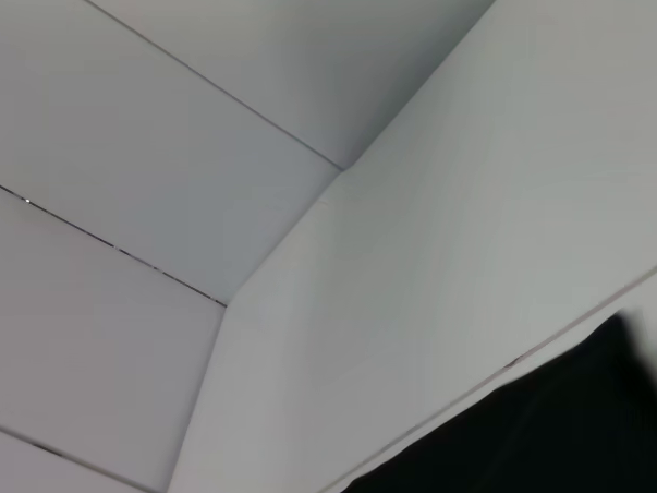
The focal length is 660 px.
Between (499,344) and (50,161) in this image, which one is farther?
(50,161)

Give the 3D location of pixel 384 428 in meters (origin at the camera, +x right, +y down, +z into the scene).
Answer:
(0.046, 0.151, 0.550)

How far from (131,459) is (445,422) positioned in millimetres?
678

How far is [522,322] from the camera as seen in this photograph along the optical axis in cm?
46.2

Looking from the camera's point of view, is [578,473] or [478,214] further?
[478,214]

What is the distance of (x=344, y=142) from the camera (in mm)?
1009

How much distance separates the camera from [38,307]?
3.439 feet

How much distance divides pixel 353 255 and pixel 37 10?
544 millimetres

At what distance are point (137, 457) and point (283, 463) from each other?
0.415 meters

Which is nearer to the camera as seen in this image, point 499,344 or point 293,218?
point 499,344

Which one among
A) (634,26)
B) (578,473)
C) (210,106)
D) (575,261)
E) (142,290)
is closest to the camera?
(578,473)

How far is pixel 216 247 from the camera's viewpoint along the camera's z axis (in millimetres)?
1171

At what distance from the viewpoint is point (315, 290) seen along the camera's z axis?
0.875 m

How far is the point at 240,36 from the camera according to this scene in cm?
90.8

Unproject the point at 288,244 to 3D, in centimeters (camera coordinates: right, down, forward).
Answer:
(-6.8, -0.3, 110.9)

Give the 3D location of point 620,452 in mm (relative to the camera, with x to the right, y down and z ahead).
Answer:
(149, 105, 337)

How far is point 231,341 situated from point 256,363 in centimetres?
18.4

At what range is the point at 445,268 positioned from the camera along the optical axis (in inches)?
23.60

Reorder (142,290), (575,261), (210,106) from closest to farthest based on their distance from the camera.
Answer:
1. (575,261)
2. (210,106)
3. (142,290)

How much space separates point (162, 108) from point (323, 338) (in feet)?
1.490

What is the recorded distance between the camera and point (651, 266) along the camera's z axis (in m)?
0.386

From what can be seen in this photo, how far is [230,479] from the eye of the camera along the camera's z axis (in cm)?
79.9

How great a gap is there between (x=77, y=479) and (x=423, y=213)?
63.4cm
